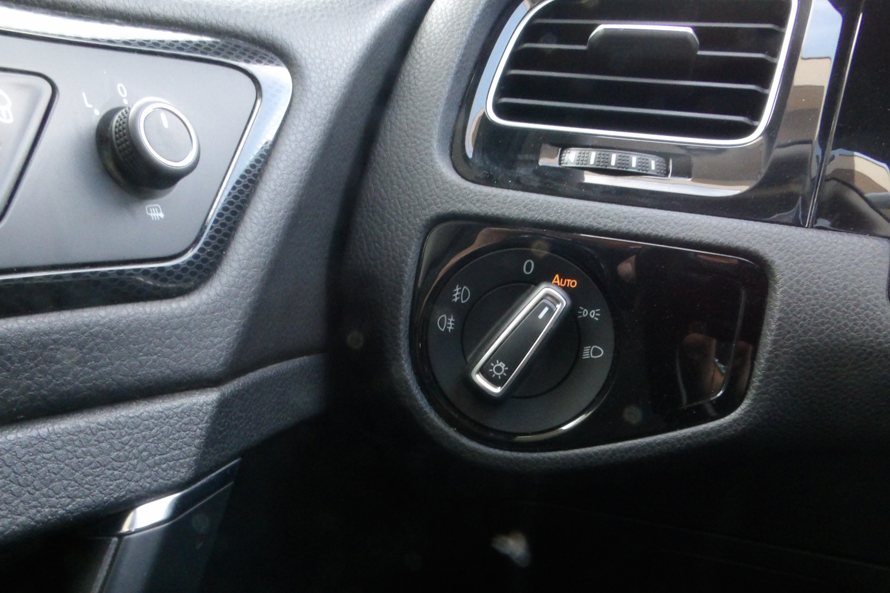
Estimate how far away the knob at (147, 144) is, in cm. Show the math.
Endpoints: (97, 144), (199, 144)
Real size ≈ 3.0 cm
Apparent size = 199 − 97 = 102 px
Focal length ≈ 780 px
Distance from the camera = focal length × real size / apparent size = 780 × 3.0 / 102 = 22.9 cm
